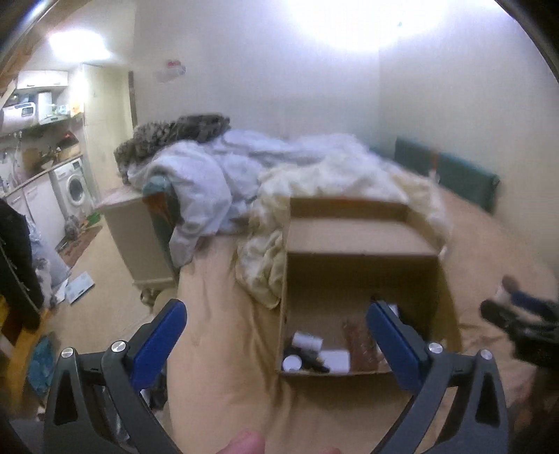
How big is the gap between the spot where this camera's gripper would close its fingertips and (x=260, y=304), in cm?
29.7

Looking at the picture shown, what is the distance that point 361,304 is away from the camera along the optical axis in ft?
1.19

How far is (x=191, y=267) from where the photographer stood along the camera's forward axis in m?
0.51

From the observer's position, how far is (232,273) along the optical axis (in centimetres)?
48.8

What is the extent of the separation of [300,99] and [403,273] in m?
1.60

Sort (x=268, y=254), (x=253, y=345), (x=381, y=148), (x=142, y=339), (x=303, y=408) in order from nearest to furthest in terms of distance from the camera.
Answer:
(x=142, y=339) < (x=303, y=408) < (x=253, y=345) < (x=268, y=254) < (x=381, y=148)

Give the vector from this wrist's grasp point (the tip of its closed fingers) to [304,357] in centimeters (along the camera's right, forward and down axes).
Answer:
(4.1, 15.8, 14.7)

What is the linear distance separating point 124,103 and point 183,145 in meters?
3.29

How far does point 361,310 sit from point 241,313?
0.22 meters

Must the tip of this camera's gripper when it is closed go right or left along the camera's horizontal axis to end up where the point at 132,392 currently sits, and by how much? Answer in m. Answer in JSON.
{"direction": "left", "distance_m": 0.043}

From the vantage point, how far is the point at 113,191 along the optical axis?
79.4 cm

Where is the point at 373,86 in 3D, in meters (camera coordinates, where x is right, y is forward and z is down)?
(0.856, 1.423, -1.342)

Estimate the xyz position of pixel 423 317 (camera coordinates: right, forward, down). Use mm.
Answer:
(279, 321, 154)

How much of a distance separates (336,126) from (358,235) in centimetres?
158.1

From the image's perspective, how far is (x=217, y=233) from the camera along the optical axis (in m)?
0.64

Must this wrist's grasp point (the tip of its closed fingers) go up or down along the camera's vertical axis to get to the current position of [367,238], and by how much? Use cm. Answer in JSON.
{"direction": "up", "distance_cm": 3.4}

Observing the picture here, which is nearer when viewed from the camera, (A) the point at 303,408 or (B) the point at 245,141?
(A) the point at 303,408

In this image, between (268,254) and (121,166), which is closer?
(268,254)

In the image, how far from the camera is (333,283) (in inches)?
15.30

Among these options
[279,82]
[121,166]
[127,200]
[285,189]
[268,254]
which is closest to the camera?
[268,254]

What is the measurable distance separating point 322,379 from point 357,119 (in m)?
1.92

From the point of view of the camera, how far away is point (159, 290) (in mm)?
945

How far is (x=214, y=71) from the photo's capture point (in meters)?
1.21

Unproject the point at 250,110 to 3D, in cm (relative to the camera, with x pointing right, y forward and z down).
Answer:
(-20.3, 143.5, -97.4)

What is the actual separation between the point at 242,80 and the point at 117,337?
1840mm

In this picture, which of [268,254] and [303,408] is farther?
[268,254]

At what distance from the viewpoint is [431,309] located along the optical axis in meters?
0.30
